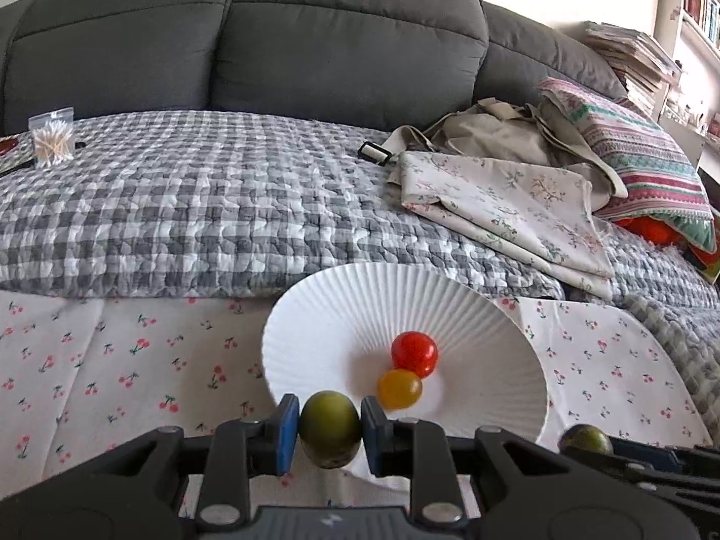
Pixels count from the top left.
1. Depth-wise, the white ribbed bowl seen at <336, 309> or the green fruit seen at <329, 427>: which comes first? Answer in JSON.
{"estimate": "green fruit"}
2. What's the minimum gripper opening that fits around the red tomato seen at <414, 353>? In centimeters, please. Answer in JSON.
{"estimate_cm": 3.7}
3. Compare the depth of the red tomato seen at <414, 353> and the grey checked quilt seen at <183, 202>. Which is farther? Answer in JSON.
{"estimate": "grey checked quilt"}
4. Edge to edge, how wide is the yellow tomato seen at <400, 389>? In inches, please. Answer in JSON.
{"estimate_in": 1.3}
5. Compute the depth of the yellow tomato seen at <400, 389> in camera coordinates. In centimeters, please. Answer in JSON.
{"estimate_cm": 25.2}
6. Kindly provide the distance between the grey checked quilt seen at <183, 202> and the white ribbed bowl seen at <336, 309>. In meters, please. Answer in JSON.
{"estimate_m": 0.182}
